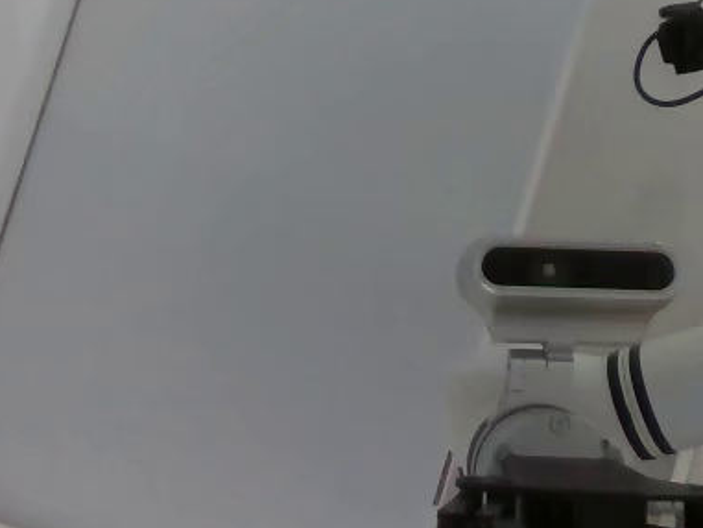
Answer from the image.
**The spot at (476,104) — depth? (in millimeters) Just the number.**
863

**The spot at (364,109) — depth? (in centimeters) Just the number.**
86.8

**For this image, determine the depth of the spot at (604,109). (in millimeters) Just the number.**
1888

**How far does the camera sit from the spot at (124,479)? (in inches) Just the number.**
34.9

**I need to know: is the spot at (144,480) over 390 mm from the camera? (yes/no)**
yes

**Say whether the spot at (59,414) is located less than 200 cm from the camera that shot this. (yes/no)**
yes

